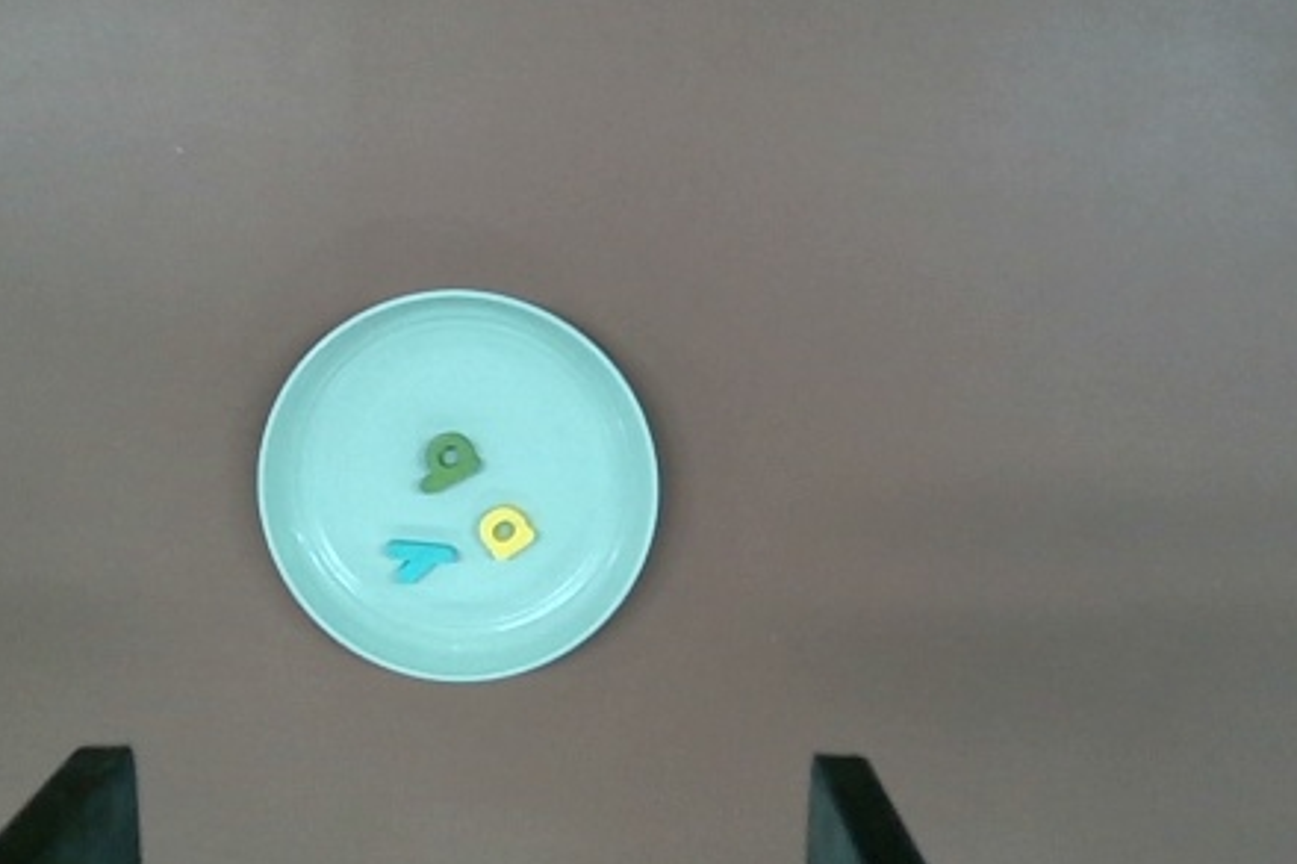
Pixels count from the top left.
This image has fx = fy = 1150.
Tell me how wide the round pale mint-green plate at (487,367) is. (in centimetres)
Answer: 19.8
